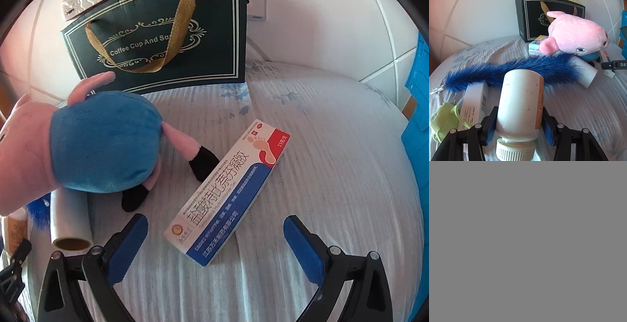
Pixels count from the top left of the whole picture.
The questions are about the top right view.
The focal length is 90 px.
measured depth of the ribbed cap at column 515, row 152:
65 millimeters
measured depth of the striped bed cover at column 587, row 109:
135 millimeters
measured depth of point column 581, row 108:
138 millimeters
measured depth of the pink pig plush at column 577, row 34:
106 millimeters
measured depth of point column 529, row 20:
258 millimeters
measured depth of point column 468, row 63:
251 millimeters
